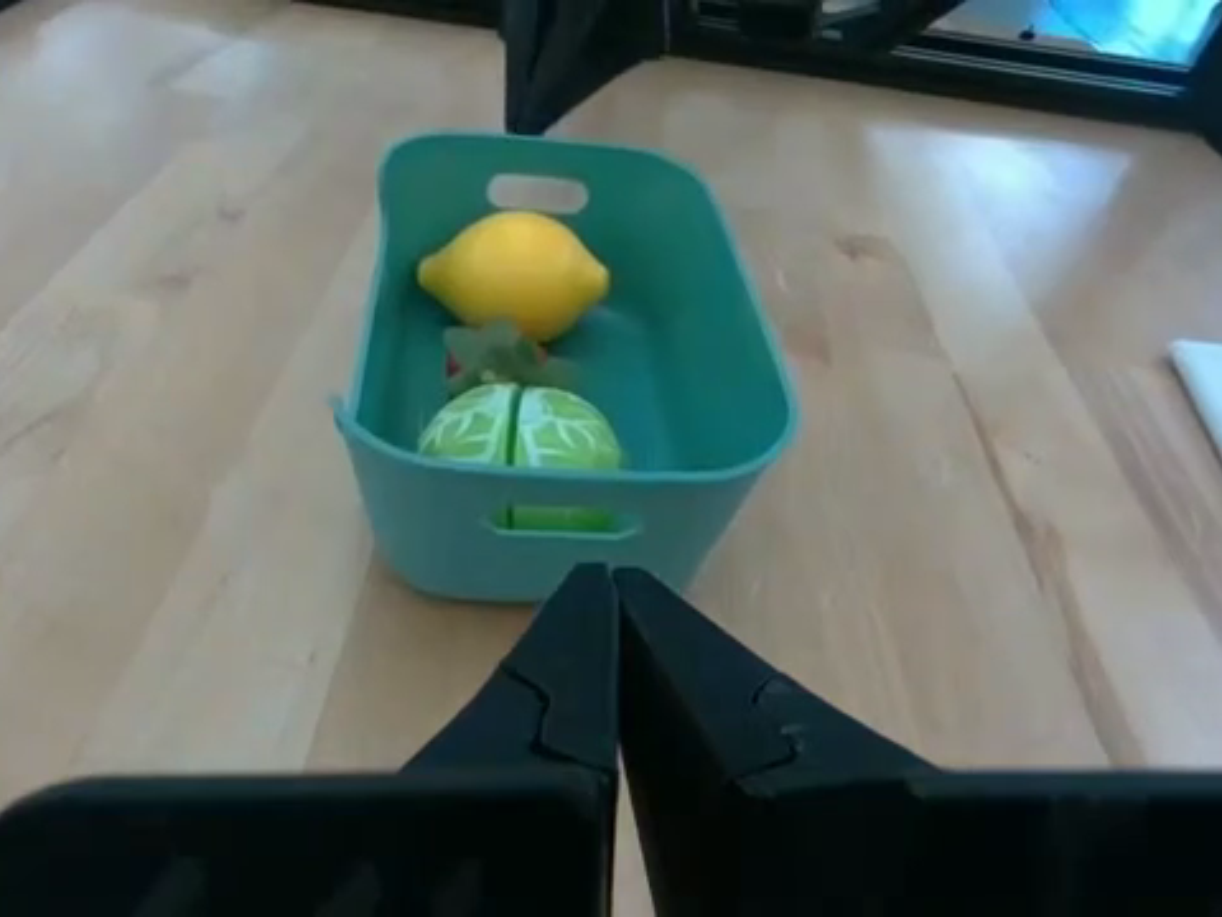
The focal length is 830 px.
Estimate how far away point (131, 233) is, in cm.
31.4
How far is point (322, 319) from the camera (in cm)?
28.9
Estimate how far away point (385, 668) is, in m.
0.20
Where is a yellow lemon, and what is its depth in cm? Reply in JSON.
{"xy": [518, 271], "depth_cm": 25.7}
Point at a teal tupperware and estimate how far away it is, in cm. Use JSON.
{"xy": [670, 347], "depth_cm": 27.3}
